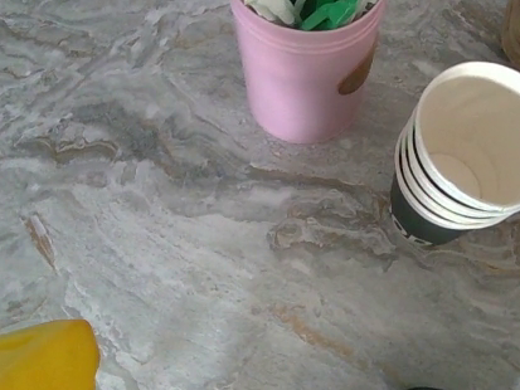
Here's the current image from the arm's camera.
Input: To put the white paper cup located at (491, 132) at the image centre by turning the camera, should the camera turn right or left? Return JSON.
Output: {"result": "right"}
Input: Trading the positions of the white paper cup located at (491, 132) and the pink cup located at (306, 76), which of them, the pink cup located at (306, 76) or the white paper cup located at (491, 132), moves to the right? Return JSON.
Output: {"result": "the pink cup"}
